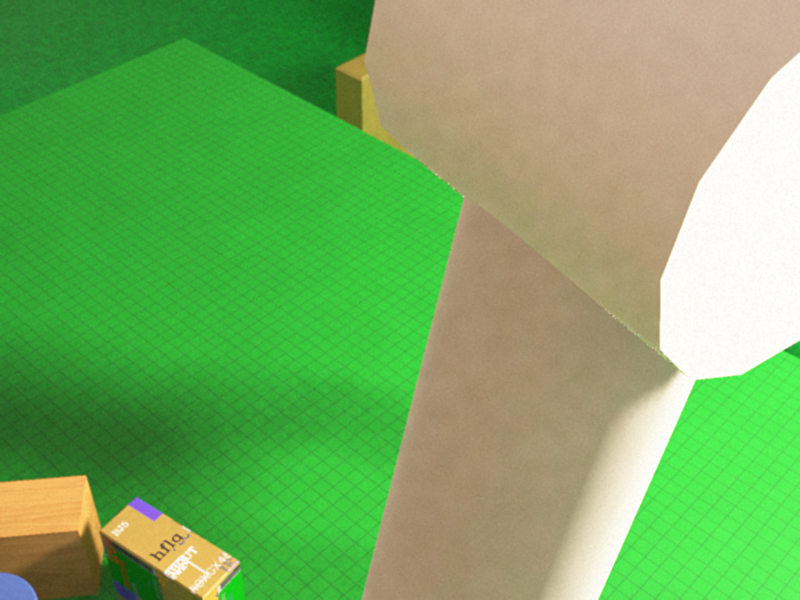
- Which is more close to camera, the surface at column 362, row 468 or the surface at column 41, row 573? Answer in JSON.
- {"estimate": "surface at column 41, row 573"}
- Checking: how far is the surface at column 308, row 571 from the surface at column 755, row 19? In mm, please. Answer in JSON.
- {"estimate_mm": 523}
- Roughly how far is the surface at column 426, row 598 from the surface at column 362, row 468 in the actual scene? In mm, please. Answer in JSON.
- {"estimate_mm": 398}
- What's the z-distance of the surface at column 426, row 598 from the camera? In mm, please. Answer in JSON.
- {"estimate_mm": 318}
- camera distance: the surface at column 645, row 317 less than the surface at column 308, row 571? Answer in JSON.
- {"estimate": true}
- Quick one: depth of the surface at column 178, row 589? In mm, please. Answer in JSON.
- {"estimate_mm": 569}
